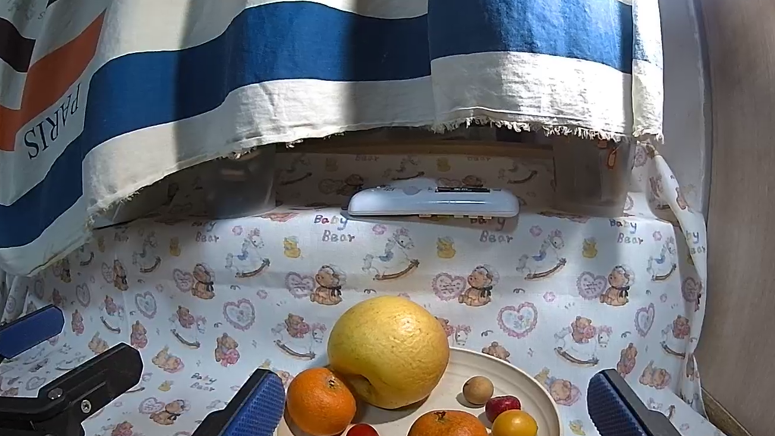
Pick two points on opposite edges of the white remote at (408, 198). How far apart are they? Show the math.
True span ≈ 13.5 cm
Endpoints: (351, 198), (515, 198)
Apparent span = 515 - 351 = 164 px
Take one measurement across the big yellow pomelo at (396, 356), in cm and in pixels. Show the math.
True span ≈ 8.3 cm
Endpoints: (343, 314), (434, 387)
Apparent span = √((434 - 343)² + (387 - 314)²) = 117 px
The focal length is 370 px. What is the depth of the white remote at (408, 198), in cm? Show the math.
Depth = focal length × true span / apparent span = 370 × 13.5 / 164 = 30.5 cm
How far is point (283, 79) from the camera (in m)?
0.22
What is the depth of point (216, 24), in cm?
21.3
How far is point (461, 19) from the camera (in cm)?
21.5
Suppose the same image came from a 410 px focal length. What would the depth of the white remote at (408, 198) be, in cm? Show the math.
Depth = focal length × true span / apparent span = 410 × 13.5 / 164 = 33.8 cm
